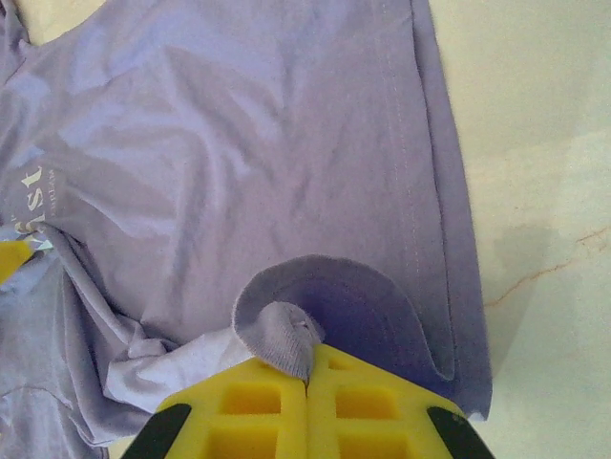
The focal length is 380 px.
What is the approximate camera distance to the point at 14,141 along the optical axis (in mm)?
440

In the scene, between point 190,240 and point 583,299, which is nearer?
point 583,299

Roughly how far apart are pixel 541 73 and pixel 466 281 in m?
0.107

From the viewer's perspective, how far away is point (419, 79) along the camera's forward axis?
0.207 metres

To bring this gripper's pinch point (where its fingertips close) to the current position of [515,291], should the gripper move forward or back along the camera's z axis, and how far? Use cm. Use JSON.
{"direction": "forward", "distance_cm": 8.5}

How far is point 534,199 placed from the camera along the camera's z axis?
0.177m

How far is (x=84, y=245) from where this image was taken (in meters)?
0.359

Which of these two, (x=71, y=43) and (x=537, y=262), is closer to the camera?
(x=537, y=262)

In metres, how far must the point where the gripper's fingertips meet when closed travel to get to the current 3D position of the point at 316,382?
0.022

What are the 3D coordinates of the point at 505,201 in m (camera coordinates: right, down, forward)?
(0.099, -0.014, 0.183)

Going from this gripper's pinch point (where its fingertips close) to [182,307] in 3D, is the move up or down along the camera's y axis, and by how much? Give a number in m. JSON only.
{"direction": "down", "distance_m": 0.026}

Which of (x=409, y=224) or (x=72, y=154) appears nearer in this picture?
(x=409, y=224)

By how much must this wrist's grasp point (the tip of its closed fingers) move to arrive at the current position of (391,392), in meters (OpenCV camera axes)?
(0.015, -0.004, -0.025)

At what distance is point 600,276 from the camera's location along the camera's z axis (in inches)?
6.43

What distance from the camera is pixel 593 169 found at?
0.166 m

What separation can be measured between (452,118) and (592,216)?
0.262 feet

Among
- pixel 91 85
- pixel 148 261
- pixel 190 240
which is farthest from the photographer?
pixel 91 85

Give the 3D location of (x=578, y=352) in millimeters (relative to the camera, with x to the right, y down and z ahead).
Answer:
(123, 55, 166)

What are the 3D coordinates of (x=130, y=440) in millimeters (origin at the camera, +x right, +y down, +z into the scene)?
(-146, 177, 312)

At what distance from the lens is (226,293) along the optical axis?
26.8cm

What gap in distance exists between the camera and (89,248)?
0.355 meters

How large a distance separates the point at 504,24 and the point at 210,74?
20.0 cm

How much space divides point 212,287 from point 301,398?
0.219 m

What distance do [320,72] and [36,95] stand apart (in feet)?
1.192

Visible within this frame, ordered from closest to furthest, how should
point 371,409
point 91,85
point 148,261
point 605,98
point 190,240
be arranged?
point 371,409 < point 605,98 < point 190,240 < point 148,261 < point 91,85

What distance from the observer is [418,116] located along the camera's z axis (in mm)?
205

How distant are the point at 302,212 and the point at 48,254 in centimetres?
30.4
